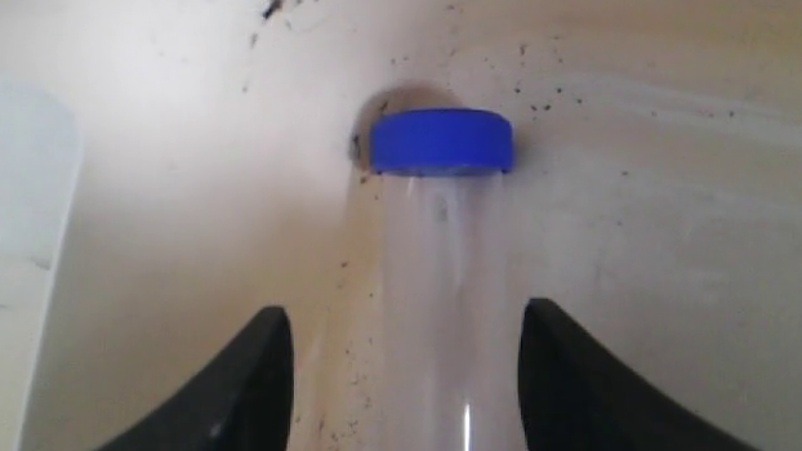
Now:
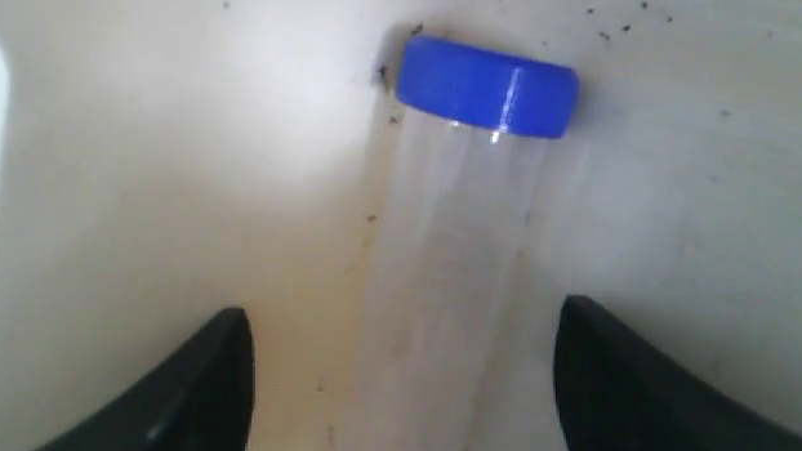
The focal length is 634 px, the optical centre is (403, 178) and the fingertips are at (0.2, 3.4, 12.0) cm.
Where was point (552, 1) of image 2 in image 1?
[489, 85]
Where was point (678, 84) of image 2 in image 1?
[593, 146]
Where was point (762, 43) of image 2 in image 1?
[647, 120]
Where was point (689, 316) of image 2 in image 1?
[611, 325]
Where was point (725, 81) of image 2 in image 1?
[625, 147]
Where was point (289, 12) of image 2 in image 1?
[289, 91]
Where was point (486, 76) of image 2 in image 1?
[452, 131]
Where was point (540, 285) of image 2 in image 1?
[504, 300]
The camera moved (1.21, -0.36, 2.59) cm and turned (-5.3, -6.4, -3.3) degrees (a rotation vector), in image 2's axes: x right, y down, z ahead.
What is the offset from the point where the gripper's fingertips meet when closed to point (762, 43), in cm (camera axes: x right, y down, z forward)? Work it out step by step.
In image 1: (647, 120)
Lens distortion: too large to triangulate
Depth by eye ≈ 10.4 cm
Right of the camera = (x − centre x) × depth / focal length = (762 − 403) × 10.4 / 634 = 5.9 cm
Down from the camera = (y − centre y) × depth / focal length = (43 − 178) × 10.4 / 634 = -2.2 cm
From the fingertips = (right, down, depth) − fingertips = (5.9, -2.2, 10.4) − (0.2, 3.4, 12.0) = (5.7, -5.6, -1.6) cm
Between the fingers? no
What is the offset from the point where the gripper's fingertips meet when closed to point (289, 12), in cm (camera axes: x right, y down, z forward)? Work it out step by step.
In image 1: (289, 91)
Lens distortion: small
Corrected for the turn = (289, 91) rotated by (5.3, 6.4, 3.3) degrees = (367, 27)
Shift in x = 367 − 289 = 78 px
Pixels from centre = 367 − 403 = -36 px
Depth = (focal length × move right − pixels from centre × move ahead) / shift = (634 × 1.21 − (-36) × 2.59) / 78 = (767.14 − (-93.24)) / 78 = 860.38 / 78 = 11.0 cm
Right of the camera = (x − centre x) × depth / focal length = (289 − 403) × 11.0 / 634 = -2.0 cm
Down from the camera = (y − centre y) × depth / focal length = (12 − 178) × 11.0 / 634 = -2.9 cm
From the fingertips = (right, down, depth) − fingertips = (-2.0, -2.9, 11.0) − (0.2, 3.4, 12.0) = (-2.2, -6.3, -1.0) cm
Between the fingers? no
